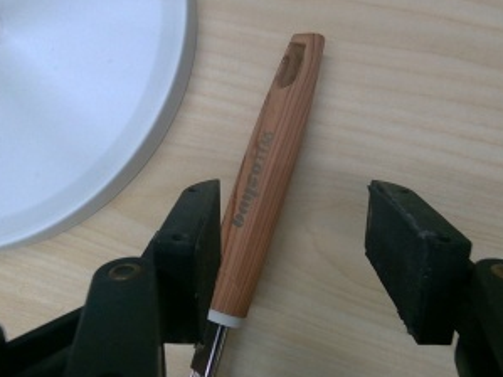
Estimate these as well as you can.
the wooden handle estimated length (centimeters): 11.5
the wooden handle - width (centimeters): 1.9
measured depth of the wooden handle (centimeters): 13.8
